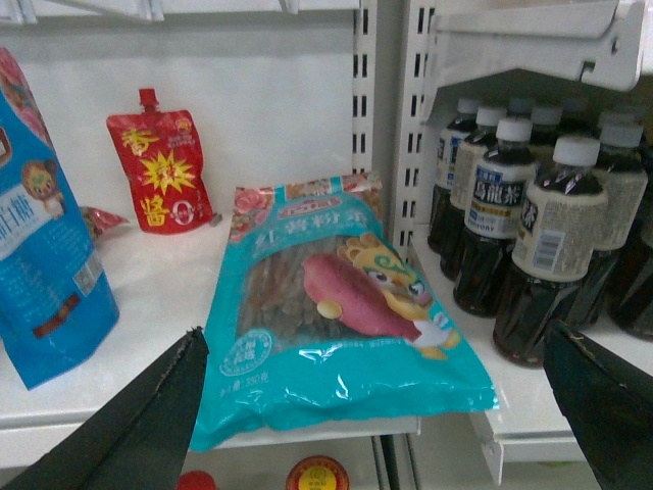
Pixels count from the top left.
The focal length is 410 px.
Question: Check whether the distance from the camera to the red pouch at (164,164) is below 70 cm.
Answer: Yes

Question: Camera-to-teal snack bag at (342,307) range? Use centimeters. Reply in plain English.
Answer: Roughly 31.7 cm from the viewpoint.

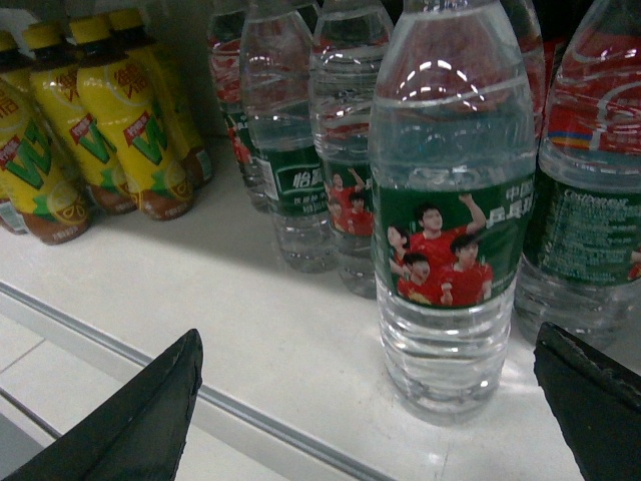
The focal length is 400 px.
Question: Check whether the distance from the camera to the spot at (483,199) is below 32 cm.
Answer: Yes

Question: Camera-to-spot at (72,272) range? Use centimeters. Reply in plain English.
Answer: Roughly 40.3 cm from the viewpoint.

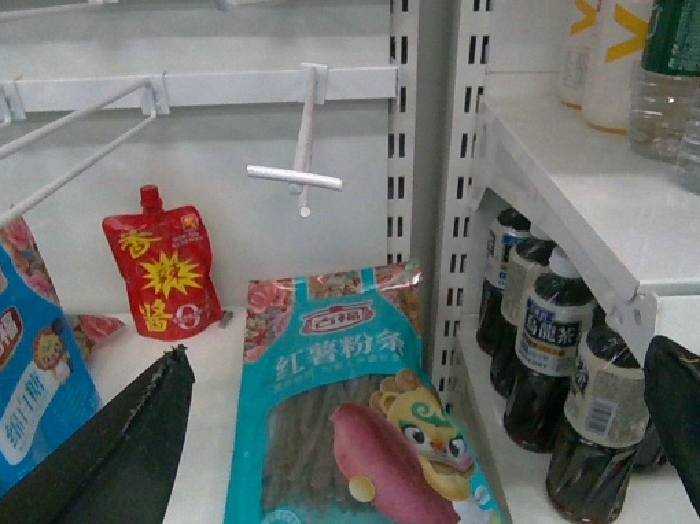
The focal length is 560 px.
Question: Check whether the distance from the camera to the spot at (100,366) is below 130 cm.
Answer: Yes

Question: Camera-to-red pouch at (166,275) range? Use centimeters. Reply in plain English.
Answer: Roughly 57.7 cm from the viewpoint.

